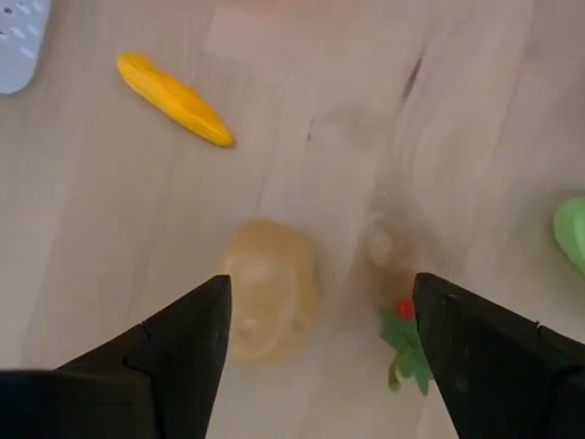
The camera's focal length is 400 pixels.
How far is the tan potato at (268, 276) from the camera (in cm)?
16.3
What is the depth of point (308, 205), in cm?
17.7
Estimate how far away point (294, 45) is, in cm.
18.1
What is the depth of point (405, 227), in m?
0.17
